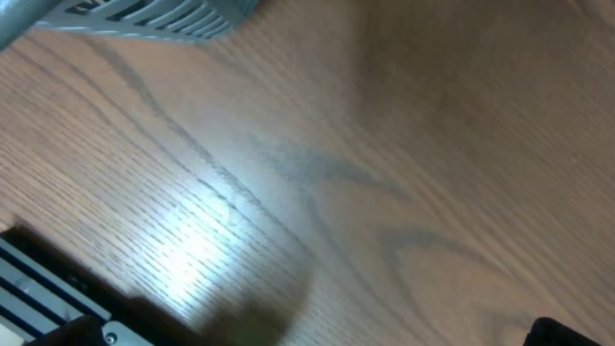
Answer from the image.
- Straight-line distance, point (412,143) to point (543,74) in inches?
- 4.2 in
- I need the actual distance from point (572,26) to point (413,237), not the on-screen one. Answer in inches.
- 7.6 in
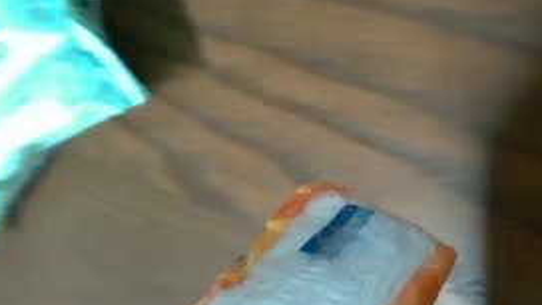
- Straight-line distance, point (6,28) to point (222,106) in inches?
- 2.5 in
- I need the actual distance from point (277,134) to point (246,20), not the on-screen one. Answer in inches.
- 1.2 in
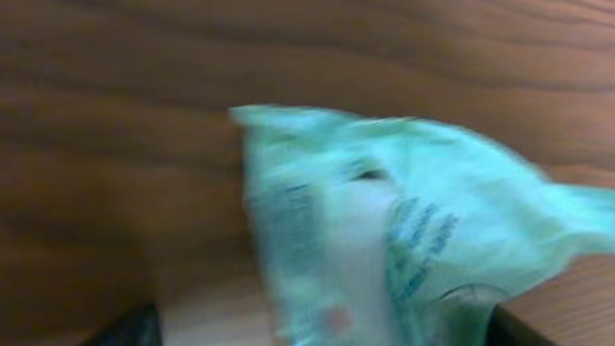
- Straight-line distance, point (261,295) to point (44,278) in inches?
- 2.0 in
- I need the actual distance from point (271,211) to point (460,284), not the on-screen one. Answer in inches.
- 2.6 in
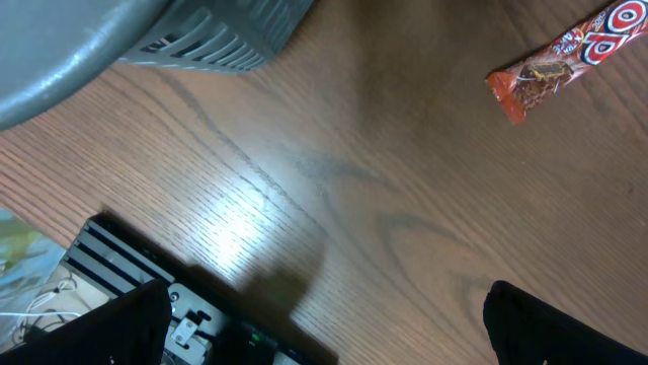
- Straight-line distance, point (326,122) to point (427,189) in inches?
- 4.8 in
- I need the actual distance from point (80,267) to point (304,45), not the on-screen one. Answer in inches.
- 12.6 in
